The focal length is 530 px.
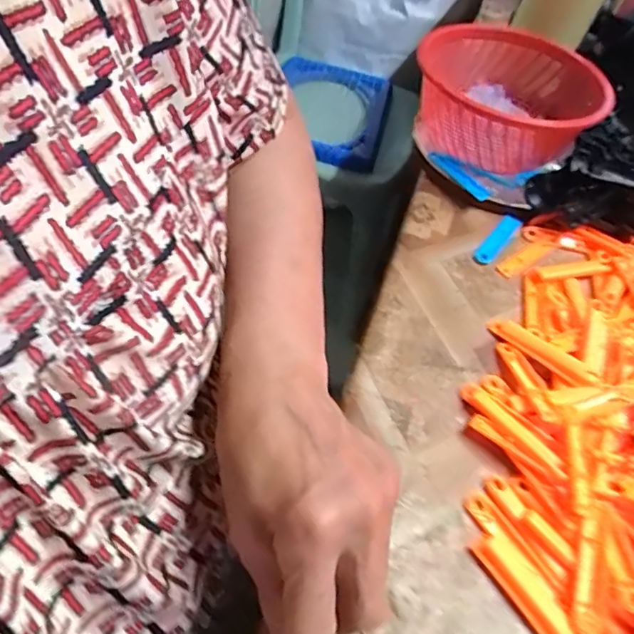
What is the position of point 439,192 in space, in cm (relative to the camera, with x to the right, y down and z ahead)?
(11.7, -11.9, 51.1)

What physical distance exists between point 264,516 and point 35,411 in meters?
0.102

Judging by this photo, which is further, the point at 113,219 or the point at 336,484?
the point at 336,484

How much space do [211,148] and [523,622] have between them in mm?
294

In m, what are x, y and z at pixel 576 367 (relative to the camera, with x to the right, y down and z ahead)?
(0.185, 0.036, 0.381)

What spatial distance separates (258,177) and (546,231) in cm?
28.8

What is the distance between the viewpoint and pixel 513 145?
0.486 meters

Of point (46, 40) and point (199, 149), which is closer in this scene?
point (46, 40)

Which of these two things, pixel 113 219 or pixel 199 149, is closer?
pixel 113 219

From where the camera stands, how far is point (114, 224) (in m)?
0.196

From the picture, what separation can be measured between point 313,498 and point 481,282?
0.287 meters

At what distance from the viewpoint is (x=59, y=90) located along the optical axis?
174 millimetres

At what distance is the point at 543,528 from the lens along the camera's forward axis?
31.4 cm

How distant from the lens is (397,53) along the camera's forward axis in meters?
1.151

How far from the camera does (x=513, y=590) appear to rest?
0.966 ft

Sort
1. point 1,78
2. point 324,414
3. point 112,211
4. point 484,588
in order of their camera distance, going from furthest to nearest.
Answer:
point 484,588 > point 324,414 > point 112,211 > point 1,78

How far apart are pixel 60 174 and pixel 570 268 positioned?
1.374 feet

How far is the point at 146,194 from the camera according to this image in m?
0.208

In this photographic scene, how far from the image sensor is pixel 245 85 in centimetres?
30.2

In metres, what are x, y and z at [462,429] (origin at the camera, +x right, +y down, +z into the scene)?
(0.098, 0.075, 0.357)

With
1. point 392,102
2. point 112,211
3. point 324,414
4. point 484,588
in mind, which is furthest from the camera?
point 392,102

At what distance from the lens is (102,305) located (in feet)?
0.637

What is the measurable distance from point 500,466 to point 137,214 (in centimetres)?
26.8
